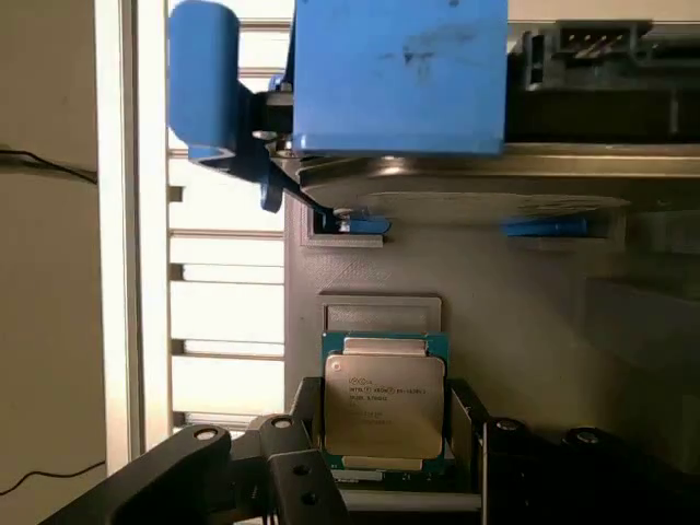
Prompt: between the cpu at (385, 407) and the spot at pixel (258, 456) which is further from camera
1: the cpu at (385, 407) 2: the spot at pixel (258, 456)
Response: 1: the cpu at (385, 407)

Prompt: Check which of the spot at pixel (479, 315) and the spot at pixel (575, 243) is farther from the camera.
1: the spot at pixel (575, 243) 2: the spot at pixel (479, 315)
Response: 2: the spot at pixel (479, 315)

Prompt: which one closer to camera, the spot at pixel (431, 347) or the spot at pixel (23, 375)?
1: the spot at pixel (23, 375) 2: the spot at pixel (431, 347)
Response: 2: the spot at pixel (431, 347)

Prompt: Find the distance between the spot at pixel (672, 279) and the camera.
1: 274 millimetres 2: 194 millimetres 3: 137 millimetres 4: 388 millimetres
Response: 2: 194 millimetres

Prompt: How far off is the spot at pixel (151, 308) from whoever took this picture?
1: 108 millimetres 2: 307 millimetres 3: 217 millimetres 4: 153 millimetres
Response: 3: 217 millimetres

